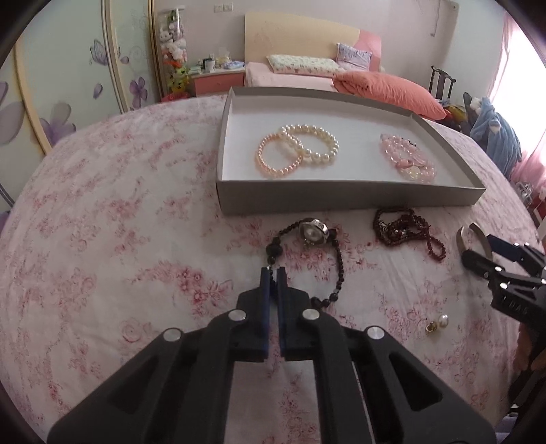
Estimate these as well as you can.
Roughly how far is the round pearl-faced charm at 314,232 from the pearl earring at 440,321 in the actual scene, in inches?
~4.9 inches.

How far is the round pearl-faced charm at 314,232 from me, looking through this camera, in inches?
~5.8 inches.

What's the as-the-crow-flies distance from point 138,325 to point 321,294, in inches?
~4.7 inches.

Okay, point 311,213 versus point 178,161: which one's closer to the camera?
Point 311,213.

